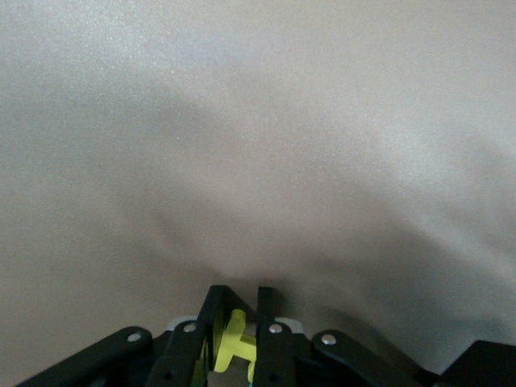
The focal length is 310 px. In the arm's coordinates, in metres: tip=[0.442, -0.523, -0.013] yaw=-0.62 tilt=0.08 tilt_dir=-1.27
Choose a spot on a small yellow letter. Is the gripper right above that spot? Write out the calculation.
Small yellow letter: pixel (231, 343)
Spot straight below the gripper: (240, 315)
Gap right in the picture ≈ -0.004 m
Gap up in the picture ≈ -0.002 m
Picture right, in the arm's axes = (cos(yaw), sin(yaw)) = (cos(-0.62), sin(-0.62)) = (0.814, -0.581)
Picture up, in the arm's axes = (-sin(yaw), cos(yaw)) = (0.581, 0.814)
Move = gap right × picture right + gap up × picture up = -0.004 × (0.814, -0.581) + (-0.002) × (0.581, 0.814) = (-0.004, 0.001) m
Goal = tip + move = (0.442, -0.523) + (-0.004, 0.001) = (0.438, -0.522) m
Length of the move = √((-0.004)² + 0.001²) = 0.004 m
Lined up (within 0.02 m)? 0.004 < 0.02, so yes
